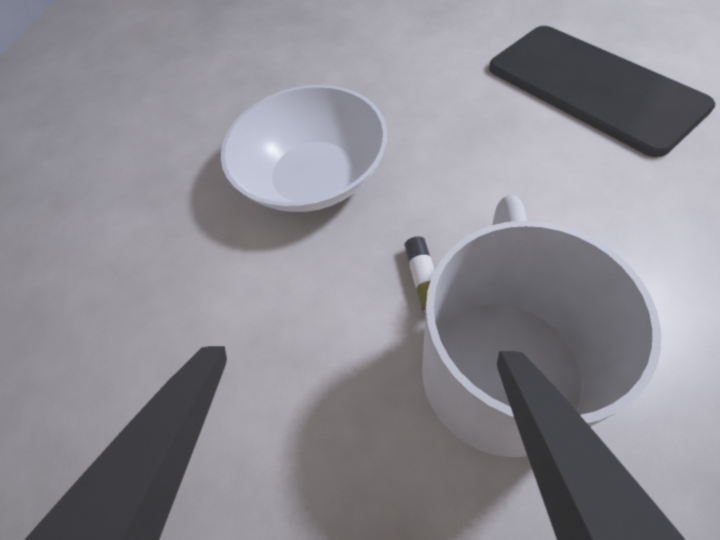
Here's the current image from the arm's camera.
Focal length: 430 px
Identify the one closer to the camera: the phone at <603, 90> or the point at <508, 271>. The point at <508, 271>.
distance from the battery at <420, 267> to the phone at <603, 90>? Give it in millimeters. 218 mm.
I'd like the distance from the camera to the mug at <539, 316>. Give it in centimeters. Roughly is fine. 25 cm.
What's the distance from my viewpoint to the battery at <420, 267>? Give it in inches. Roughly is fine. 10 in.
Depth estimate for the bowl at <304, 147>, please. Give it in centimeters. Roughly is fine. 34 cm.
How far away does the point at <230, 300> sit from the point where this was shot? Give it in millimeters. 284 mm.
